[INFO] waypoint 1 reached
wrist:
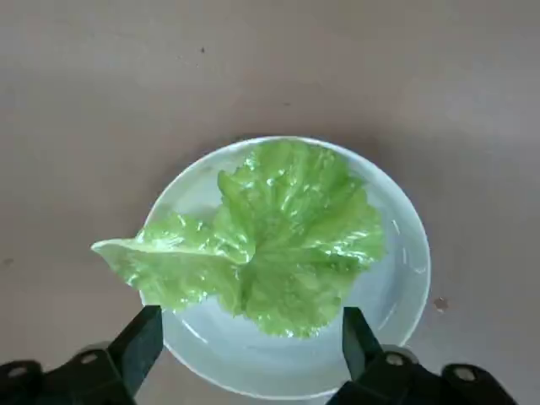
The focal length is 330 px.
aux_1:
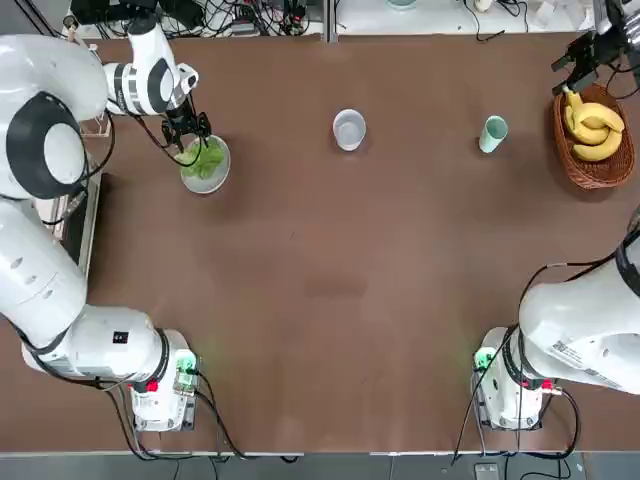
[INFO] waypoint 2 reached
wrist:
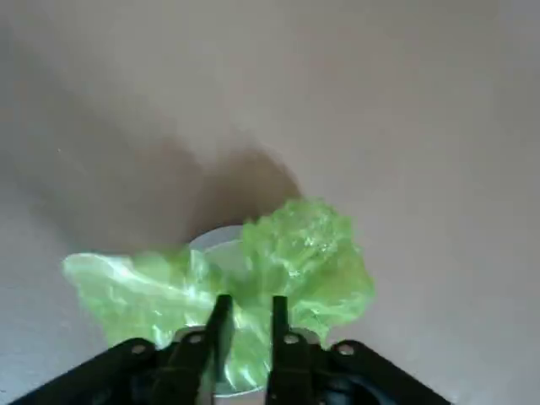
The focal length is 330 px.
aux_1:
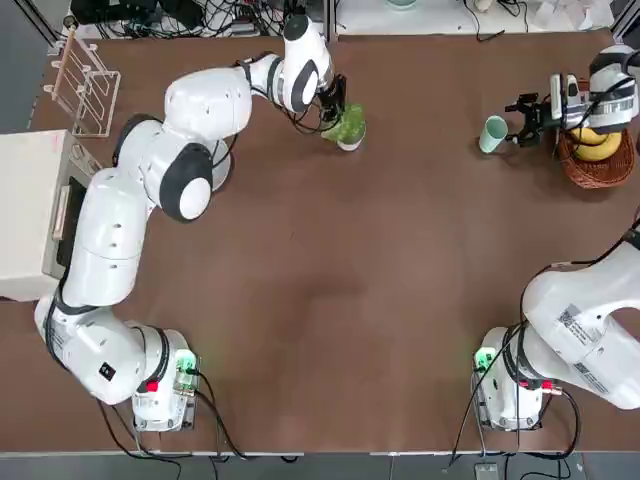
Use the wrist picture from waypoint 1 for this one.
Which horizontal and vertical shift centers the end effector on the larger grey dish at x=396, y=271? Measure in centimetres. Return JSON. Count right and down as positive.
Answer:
{"right_cm": 8.8, "down_cm": -0.2}
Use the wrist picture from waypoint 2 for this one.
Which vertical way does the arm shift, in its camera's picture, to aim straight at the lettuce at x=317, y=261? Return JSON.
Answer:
{"estimate": "up"}
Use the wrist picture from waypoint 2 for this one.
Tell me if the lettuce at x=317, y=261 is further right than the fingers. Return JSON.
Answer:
{"estimate": true}
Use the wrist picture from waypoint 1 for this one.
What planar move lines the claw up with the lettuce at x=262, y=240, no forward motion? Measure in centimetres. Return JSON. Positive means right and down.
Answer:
{"right_cm": 0.2, "down_cm": -2.4}
